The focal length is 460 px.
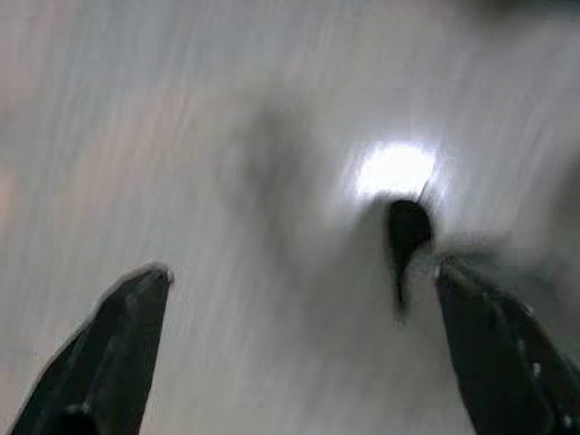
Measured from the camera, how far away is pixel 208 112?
0.654 m

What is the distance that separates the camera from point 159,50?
65.1 centimetres

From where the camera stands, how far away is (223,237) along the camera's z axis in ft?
2.195

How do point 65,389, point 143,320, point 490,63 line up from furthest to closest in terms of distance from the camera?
1. point 490,63
2. point 143,320
3. point 65,389

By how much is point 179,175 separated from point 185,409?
14.48 inches

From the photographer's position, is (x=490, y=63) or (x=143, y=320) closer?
(x=143, y=320)

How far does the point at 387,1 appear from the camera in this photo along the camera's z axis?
61.5 centimetres

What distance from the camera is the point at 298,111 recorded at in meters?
0.642

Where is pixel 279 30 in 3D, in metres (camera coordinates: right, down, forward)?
(-0.015, -0.262, 0.632)

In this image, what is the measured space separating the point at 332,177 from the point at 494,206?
22.1 cm

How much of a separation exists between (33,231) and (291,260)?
414 mm

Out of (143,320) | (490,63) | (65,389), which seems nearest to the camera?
(65,389)

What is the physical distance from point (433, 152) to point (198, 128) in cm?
33.4

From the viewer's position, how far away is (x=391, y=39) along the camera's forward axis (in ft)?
2.036

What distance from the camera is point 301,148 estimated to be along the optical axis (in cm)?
64.8

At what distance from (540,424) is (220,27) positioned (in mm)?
656

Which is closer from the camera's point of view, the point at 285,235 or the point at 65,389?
the point at 65,389

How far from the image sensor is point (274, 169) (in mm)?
653

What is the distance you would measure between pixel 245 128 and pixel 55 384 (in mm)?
604

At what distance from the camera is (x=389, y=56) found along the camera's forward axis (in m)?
0.623

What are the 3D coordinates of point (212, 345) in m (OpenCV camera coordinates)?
(-0.119, 0.195, 0.689)

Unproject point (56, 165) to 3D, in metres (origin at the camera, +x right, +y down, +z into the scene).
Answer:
(-0.365, -0.081, 0.690)
